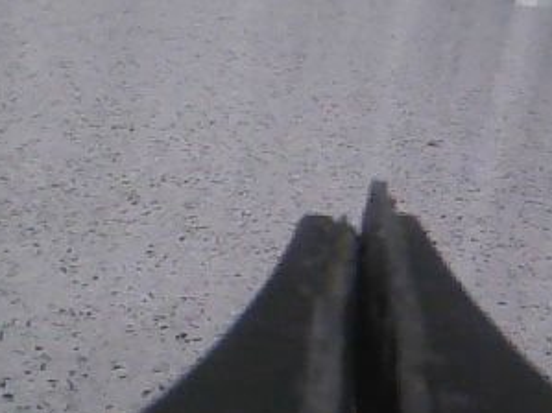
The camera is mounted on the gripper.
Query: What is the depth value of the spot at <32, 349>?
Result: Around 26.4 cm
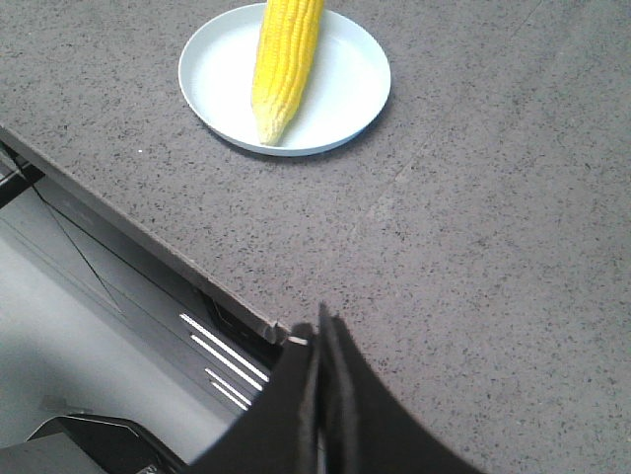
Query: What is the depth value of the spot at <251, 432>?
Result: Around 7.1 cm
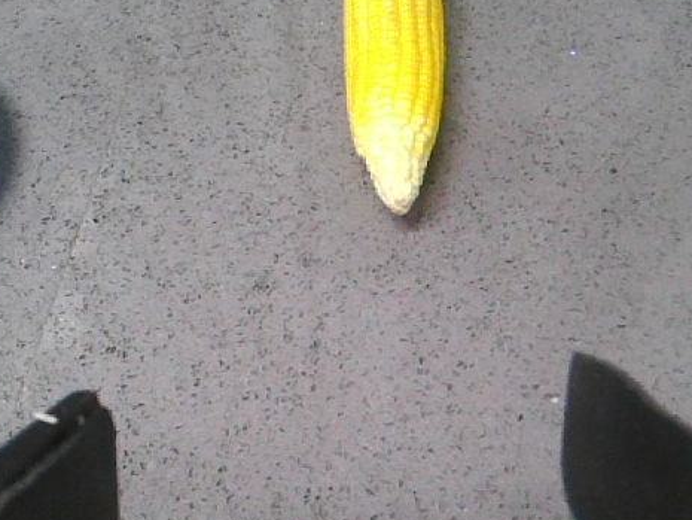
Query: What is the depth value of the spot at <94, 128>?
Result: Around 35.4 cm
